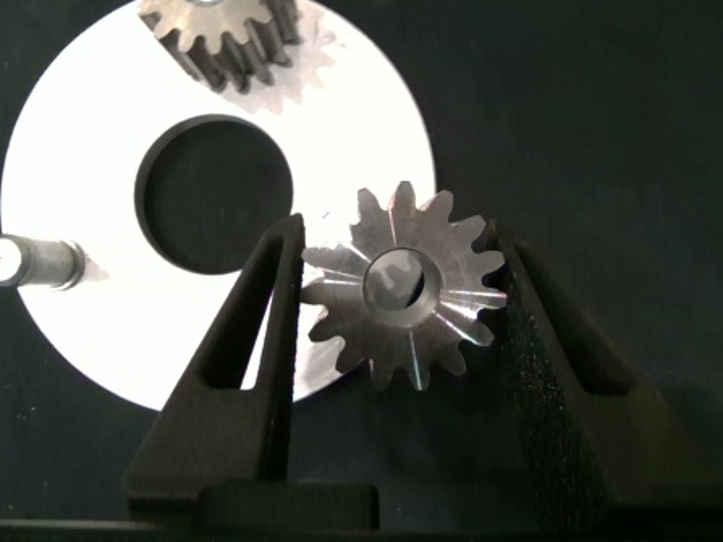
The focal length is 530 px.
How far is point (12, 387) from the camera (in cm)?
17.0
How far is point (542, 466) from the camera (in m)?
0.091
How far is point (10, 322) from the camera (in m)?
0.172
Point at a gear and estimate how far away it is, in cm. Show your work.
Pixel: (406, 334)
Endpoints: (336, 363), (471, 216)
Apparent size = sqrt((471 - 336)^2 + (363 - 216)^2) = 200 px
Actual size ≈ 4.1 cm
Depth = focal length * actual size / apparent size = 530 * 4.1 / 200 = 10.9 cm
